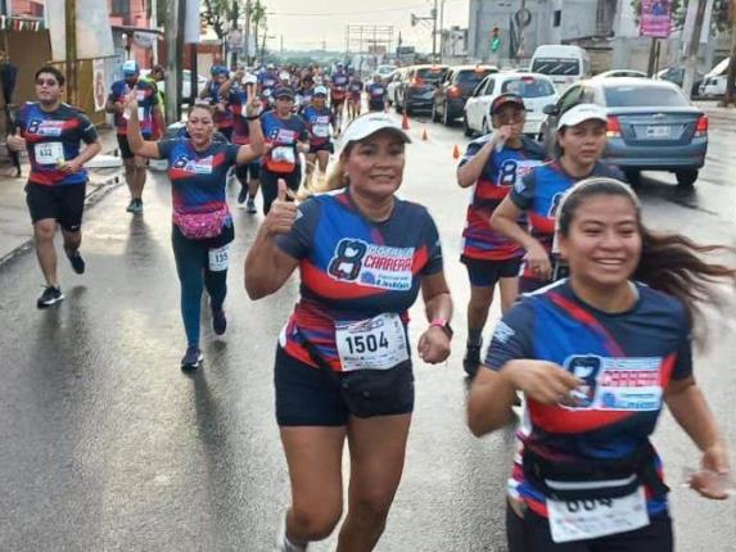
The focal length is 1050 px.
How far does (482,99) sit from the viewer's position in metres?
25.7

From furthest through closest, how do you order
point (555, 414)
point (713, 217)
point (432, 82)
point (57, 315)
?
point (432, 82)
point (713, 217)
point (57, 315)
point (555, 414)

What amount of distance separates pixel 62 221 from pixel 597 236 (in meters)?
6.67

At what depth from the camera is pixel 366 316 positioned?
11.5 feet

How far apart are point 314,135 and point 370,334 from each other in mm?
10746

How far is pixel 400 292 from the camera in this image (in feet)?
11.6

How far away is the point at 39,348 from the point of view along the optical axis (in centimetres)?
723

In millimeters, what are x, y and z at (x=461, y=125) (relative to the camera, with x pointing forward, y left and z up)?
(32995, -2933, 4726)

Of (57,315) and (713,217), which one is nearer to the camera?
(57,315)

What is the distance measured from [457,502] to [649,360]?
7.19 feet

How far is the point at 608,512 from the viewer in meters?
2.72

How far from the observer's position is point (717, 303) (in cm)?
328

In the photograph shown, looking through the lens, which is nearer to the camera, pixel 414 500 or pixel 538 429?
pixel 538 429

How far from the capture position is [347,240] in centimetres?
347

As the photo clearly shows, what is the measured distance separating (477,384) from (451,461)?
2.62 metres

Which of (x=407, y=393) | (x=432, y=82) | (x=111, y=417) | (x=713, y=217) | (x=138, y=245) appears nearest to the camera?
(x=407, y=393)

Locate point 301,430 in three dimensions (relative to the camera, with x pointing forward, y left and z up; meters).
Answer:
(3.50, 0.22, -0.52)

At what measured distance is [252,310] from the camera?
859 cm

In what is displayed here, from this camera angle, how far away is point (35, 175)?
8.34 meters

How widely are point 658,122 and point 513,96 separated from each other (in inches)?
391

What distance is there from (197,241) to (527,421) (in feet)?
14.5

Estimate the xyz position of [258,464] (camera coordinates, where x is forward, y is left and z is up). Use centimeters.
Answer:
(518, 54, -93)
